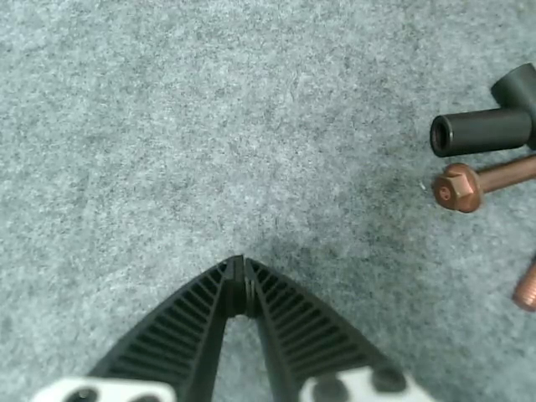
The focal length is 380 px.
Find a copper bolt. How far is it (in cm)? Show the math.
Position in the image: (461, 188)
Endpoints: (434, 190), (521, 182)
Size in the image = sqrt((521 - 434)**2 + (190 - 182)**2) = 87 px
Real size ~ 3.6 cm
Distance = focal length * real size / size in the image = 380 * 3.6 / 87 = 15.7 cm
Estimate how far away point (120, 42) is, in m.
0.187
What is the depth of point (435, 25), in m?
0.189
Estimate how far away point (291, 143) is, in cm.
17.2
